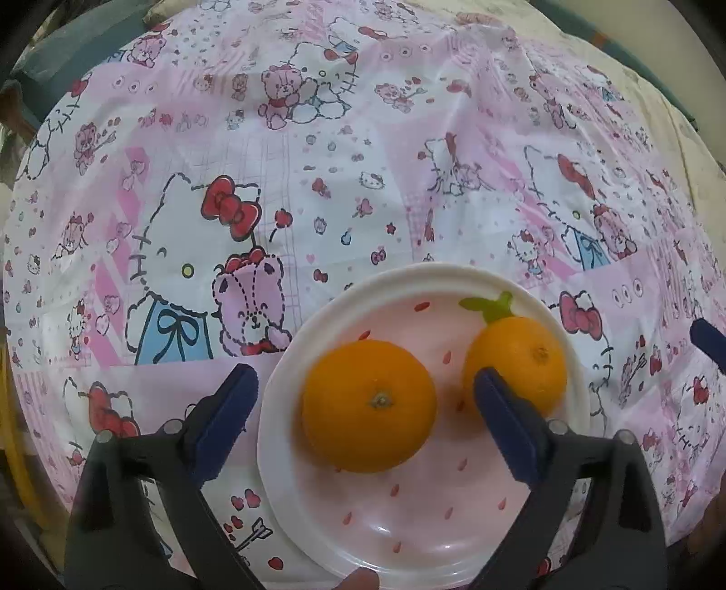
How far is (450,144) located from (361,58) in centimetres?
15.1

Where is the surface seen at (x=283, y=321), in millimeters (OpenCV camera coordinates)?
(-44, 16, 147)

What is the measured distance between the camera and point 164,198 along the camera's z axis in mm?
155

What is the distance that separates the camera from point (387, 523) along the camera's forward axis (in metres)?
0.119

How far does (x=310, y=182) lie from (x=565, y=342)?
19.6cm

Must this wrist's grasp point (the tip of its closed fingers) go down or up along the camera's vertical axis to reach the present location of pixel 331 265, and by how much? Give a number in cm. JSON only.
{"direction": "up", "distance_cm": 5.0}

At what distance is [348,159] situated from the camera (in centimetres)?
18.2

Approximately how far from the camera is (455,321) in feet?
0.519

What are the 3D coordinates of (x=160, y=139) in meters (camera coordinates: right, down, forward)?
(-0.165, -0.122, 0.155)

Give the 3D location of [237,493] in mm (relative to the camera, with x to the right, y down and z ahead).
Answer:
(-68, 107, 108)

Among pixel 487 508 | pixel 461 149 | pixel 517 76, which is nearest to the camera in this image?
pixel 487 508

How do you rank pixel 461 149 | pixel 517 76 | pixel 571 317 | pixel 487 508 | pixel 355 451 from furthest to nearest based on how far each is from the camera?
1. pixel 517 76
2. pixel 461 149
3. pixel 571 317
4. pixel 487 508
5. pixel 355 451

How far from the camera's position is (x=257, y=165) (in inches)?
6.86

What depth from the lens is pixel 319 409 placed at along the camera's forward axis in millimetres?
106

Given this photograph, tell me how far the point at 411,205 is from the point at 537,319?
4.27 inches

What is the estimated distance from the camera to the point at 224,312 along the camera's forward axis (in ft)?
0.464

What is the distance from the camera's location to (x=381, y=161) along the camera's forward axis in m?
0.182

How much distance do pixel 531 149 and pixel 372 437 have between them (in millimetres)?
288

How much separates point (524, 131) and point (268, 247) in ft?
0.925

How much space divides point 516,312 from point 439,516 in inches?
5.34

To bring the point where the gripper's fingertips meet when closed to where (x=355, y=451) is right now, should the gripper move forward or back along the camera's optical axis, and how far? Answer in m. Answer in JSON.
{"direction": "back", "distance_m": 0.028}

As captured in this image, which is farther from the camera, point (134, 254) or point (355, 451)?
point (134, 254)

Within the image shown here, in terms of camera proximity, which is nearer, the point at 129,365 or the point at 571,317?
the point at 129,365

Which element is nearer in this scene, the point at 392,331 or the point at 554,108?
the point at 392,331

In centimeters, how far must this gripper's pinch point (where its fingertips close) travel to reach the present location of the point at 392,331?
3.1

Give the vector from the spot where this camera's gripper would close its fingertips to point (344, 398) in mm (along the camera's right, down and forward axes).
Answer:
(-8, 7, -28)

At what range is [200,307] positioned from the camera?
0.455ft
